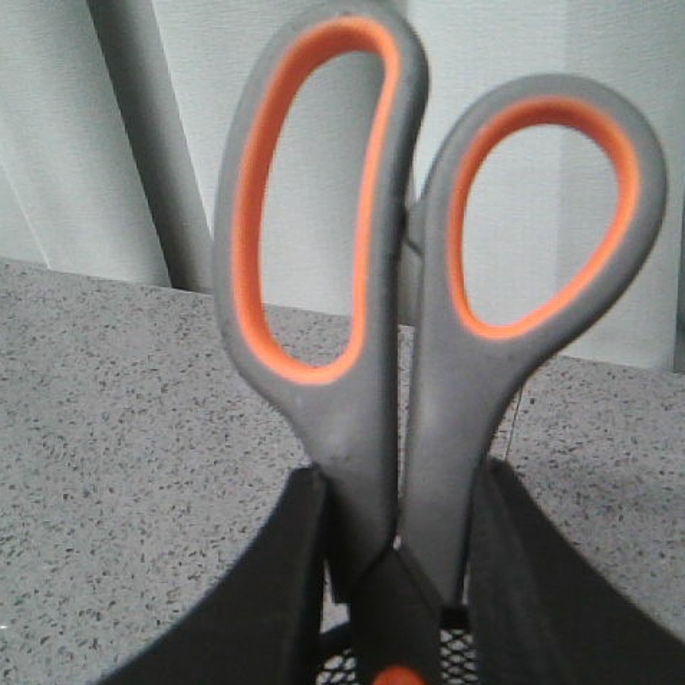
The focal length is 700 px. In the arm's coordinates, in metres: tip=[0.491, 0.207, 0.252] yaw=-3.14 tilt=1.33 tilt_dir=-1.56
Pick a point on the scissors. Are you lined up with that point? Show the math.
Scissors: at (399, 556)
Going straight down, the gripper lands at: (410, 547)
Error right in the picture ≈ -0.002 m
Error up in the picture ≈ 0.001 m
Picture right, in the arm's axes = (cos(yaw), sin(yaw)) = (cos(-3.14), sin(-3.14)) = (-1.000, -0.002)
Picture up, in the arm's axes = (-sin(yaw), cos(yaw)) = (0.002, -1.000)
Move = error right × picture right + error up × picture up = -0.002 × (-1.000, -0.002) + 0.001 × (0.002, -1.000) = (0.002, -0.001) m
New position = tip + move = (0.491, 0.207) + (0.002, -0.001) = (0.493, 0.206) m
Distance to move = √(0.002² + (-0.001)²) = 0.002 m
Lined up (within 0.02 m)? 0.002 < 0.02, so yes
